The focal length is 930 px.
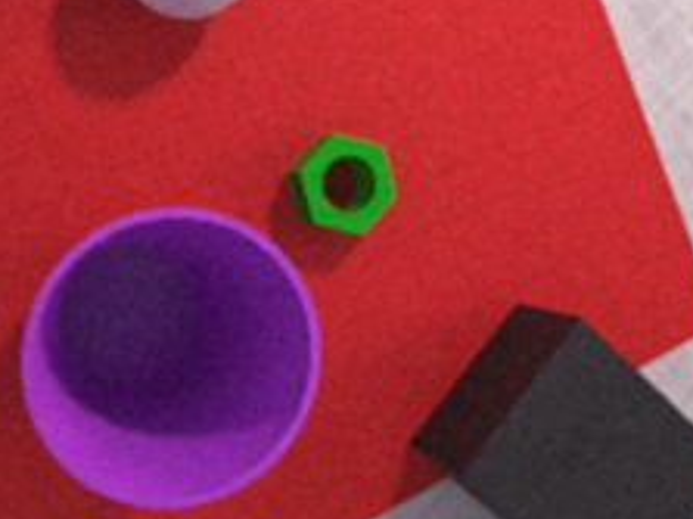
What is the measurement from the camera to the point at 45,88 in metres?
0.366

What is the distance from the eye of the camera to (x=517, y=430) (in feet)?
1.291

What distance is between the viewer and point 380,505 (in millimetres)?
433

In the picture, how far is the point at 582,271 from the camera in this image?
0.460 metres

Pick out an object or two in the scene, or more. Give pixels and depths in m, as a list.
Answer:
- cup (172, 358): 0.390 m
- box (576, 455): 0.404 m
- nut (368, 184): 0.407 m

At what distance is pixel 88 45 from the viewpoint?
371 mm

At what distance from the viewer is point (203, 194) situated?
393 mm

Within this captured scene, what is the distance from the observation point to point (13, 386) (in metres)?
0.371

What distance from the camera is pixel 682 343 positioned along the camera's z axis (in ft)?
1.584
